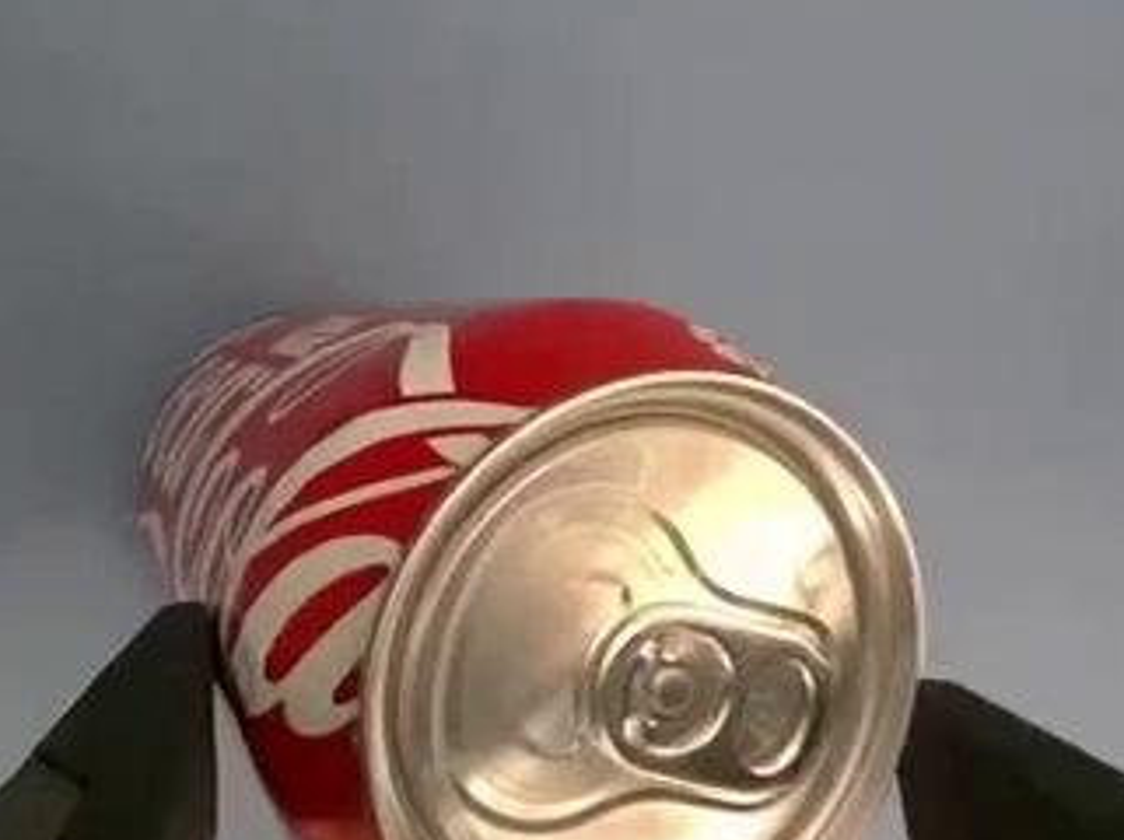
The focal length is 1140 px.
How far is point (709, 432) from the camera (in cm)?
9.4
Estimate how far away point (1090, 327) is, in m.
0.283
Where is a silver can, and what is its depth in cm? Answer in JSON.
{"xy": [646, 670], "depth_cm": 9.3}
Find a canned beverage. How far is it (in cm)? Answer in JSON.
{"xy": [537, 540], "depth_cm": 9.0}
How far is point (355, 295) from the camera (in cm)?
19.8
